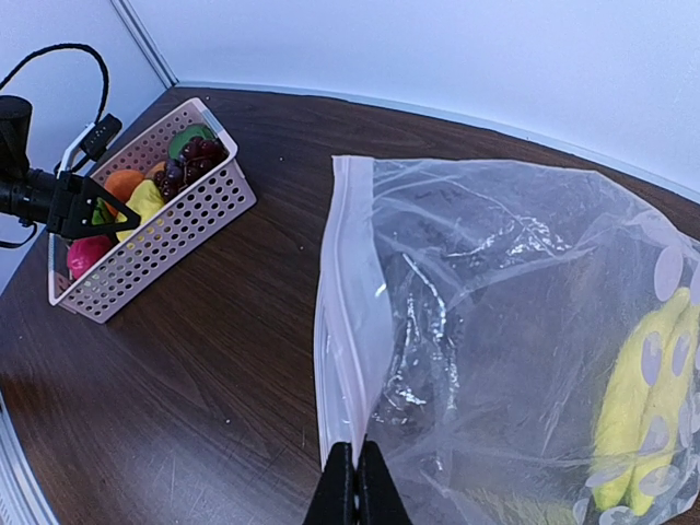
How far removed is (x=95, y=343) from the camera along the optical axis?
38.9 centimetres

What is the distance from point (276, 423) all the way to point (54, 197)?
1.038 feet

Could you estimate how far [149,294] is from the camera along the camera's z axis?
1.337 feet

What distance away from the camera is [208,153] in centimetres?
40.8

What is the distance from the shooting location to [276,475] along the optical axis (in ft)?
0.891

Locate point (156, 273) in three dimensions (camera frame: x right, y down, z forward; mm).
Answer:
(-242, 17, 408)

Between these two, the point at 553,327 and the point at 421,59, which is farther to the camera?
the point at 421,59

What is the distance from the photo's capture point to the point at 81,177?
0.315 meters

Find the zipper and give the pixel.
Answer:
(336,272)

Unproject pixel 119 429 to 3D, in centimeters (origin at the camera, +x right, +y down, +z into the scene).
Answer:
(-25.9, 18.6, 32.1)

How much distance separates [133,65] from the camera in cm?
67.7

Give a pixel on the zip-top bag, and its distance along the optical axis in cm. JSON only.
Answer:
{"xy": [491, 328], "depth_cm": 29.8}

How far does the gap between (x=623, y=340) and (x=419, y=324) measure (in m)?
0.186

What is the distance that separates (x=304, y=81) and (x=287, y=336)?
432 mm

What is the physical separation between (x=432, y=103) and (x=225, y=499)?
1.706 feet

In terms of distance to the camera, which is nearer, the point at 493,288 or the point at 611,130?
the point at 493,288

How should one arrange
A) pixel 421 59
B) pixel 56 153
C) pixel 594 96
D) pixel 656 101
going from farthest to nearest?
pixel 56 153, pixel 421 59, pixel 594 96, pixel 656 101

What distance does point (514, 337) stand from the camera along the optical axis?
29.0 cm

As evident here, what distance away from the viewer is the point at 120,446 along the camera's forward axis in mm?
310
